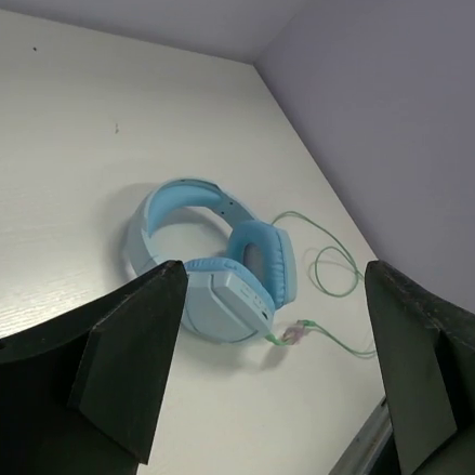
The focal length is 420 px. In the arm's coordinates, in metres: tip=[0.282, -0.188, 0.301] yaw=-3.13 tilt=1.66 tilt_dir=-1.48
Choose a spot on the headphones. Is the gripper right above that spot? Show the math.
Headphones: at (233, 299)
Where the gripper would land: (16, 467)
Error right in the image ≈ 0.117 m
Error up in the image ≈ 0.158 m
Image right, in the arm's axes = (cos(yaw), sin(yaw)) = (cos(-3.13), sin(-3.13)) = (-1.000, -0.012)
Image up, in the arm's axes = (-sin(yaw), cos(yaw)) = (0.012, -1.000)
Move = error right × image right + error up × image up = 0.117 × (-1.000, -0.012) + 0.158 × (0.012, -1.000) = (-0.115, -0.159) m
Target = tip + move = (0.282, -0.188) + (-0.115, -0.159) = (0.167, -0.347) m
Distance to move = √((-0.115)² + (-0.159)²) = 0.196 m
Lined up (within 0.02 m)? 0.196 ≥ 0.02, so no
